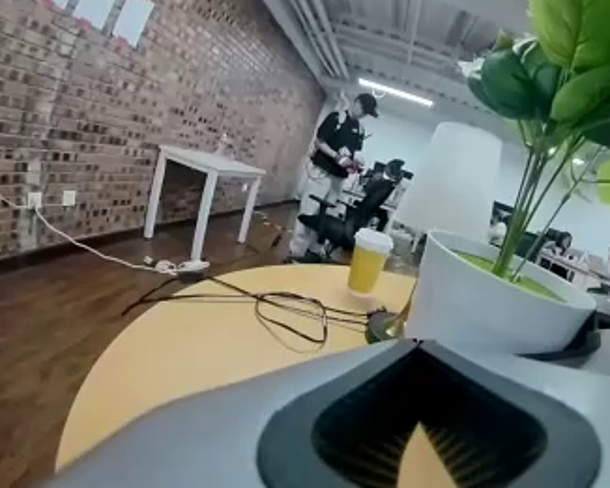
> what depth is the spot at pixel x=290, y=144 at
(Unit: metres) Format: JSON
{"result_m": 4.460}
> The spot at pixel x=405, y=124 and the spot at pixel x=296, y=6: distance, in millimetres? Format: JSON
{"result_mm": 2760}
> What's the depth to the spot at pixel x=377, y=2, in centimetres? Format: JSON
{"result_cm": 244.0}
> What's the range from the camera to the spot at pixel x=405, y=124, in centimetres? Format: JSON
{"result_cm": 442.5}
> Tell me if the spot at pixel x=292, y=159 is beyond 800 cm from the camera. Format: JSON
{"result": false}
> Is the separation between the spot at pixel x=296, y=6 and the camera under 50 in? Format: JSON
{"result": false}
